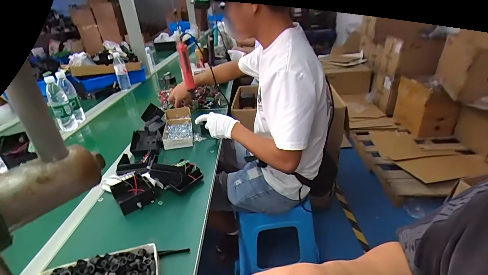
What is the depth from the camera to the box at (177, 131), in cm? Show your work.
Edge pixels: (177, 107), (177, 148)
True size across the line of sight ≈ 16.3 cm
Size in pixels = 148 - 107 = 41 px
Focal length ≈ 250 px
Depth = focal length · true size / size in pixels = 250 · 16.3 / 41 = 99.4 cm
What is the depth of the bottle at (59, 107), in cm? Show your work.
Edge pixels: (47, 76), (71, 131)
True size across the line of sight ≈ 25.4 cm
Size in pixels = √((71 - 47)² + (131 - 76)²) = 60 px
Depth = focal length · true size / size in pixels = 250 · 25.4 / 60 = 105.8 cm
